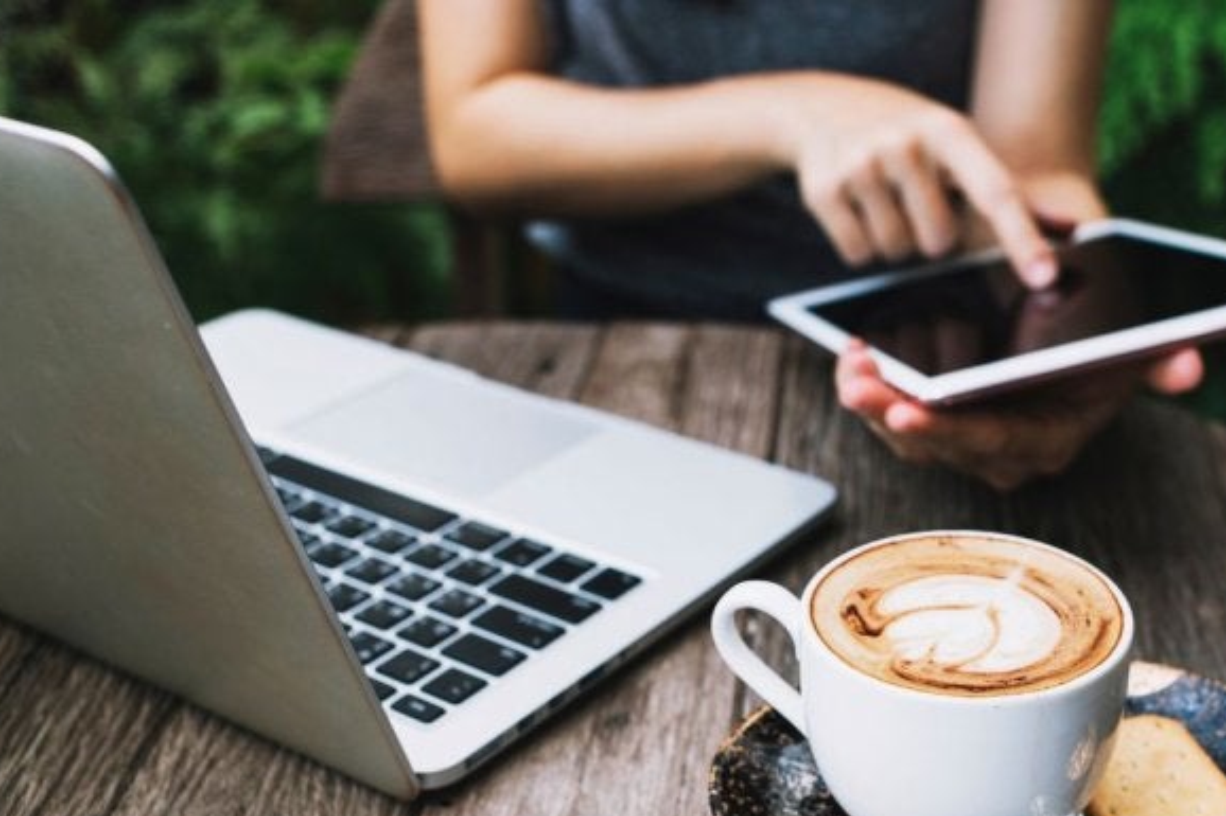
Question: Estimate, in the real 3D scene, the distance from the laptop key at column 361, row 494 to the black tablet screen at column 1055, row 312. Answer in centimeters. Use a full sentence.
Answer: distance from the laptop key at column 361, row 494 to the black tablet screen at column 1055, row 312 is roughly 28.7 cm

